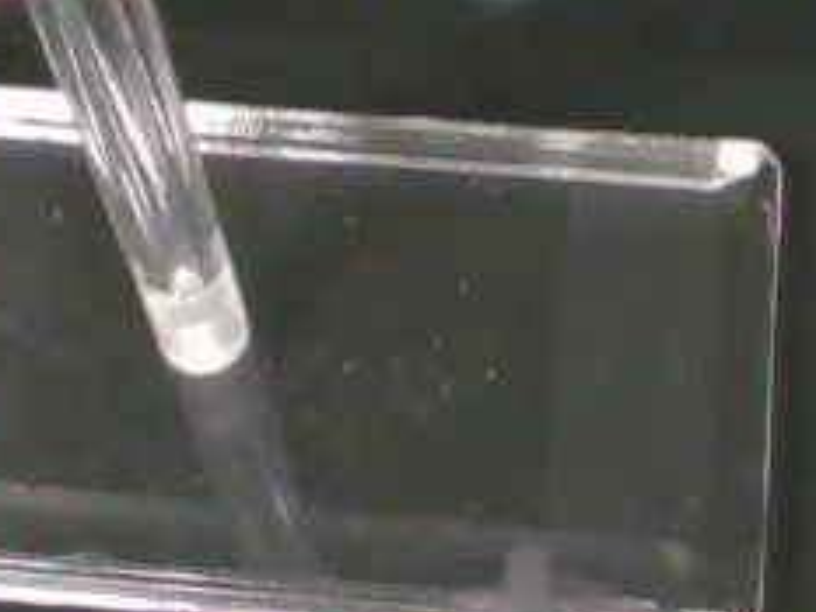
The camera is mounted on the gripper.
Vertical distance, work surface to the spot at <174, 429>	0.0 centimetres.
